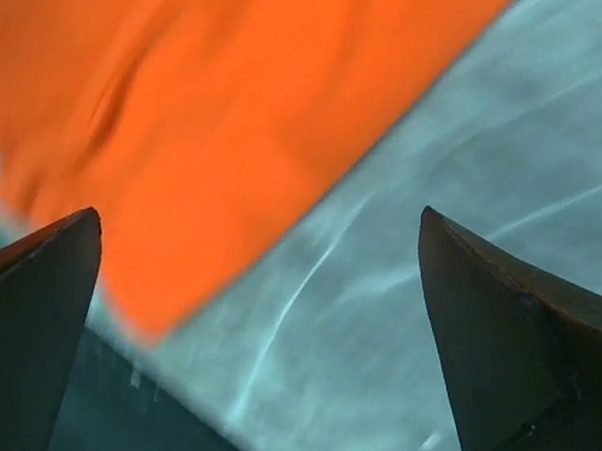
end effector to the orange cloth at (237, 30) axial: 10.3 cm.
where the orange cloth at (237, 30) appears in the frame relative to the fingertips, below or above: Above.
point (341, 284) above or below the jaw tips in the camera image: Below.
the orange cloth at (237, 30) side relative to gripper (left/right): Left.
